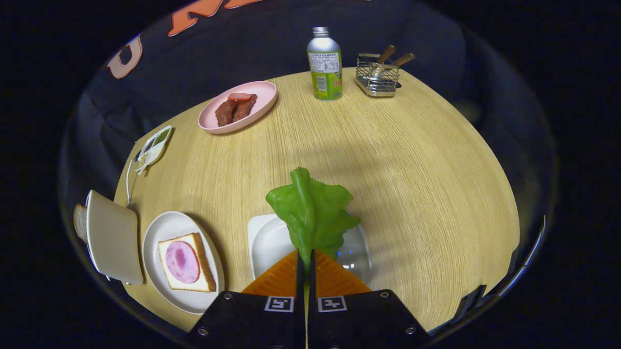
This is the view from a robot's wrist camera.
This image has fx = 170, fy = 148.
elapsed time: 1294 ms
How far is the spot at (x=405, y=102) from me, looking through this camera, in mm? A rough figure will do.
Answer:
Roughly 292 mm from the viewpoint.
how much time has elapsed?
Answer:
1294 ms
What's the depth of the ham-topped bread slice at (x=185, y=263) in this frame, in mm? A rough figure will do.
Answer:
Somewhere near 157 mm.
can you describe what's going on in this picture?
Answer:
a gripper with orange and black jaws is holding a green leaf, maybe lettuce, over a light wood table. around it are a plate with a slice of bread topped with something round and pink, a pink plate with some brownish-red food, a bottle with a green label and a small wire basket. the background is dark, with part of some orange lettering showing at the top.
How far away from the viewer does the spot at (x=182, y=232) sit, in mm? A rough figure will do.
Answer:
The camera is 202 mm from the spot at (x=182, y=232).
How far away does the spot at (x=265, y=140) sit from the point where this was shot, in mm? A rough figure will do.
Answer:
That's 289 mm.
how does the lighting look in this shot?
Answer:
the table is fairly well lit, but the edges of the picture fade to black.
